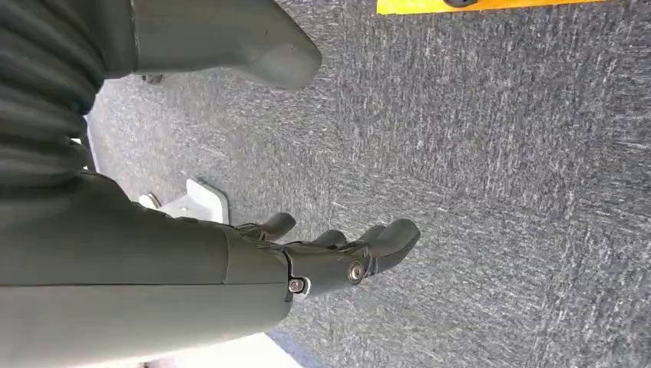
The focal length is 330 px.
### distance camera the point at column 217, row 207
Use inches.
52.3 inches

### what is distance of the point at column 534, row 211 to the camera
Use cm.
57.8 centimeters

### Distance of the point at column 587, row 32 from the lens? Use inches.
18.5 inches

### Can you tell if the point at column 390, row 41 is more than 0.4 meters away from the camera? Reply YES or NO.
YES

